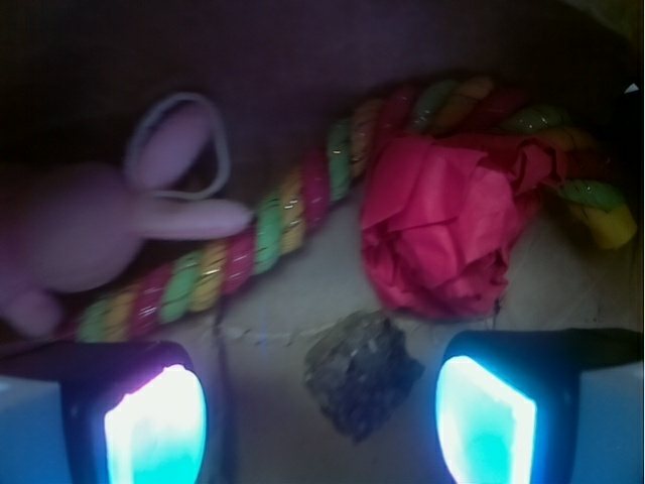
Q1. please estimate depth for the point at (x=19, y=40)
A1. Depth: 0.070m.

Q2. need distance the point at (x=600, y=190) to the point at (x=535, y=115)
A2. That's roughly 0.030m.

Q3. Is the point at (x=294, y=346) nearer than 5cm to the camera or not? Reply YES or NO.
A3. NO.

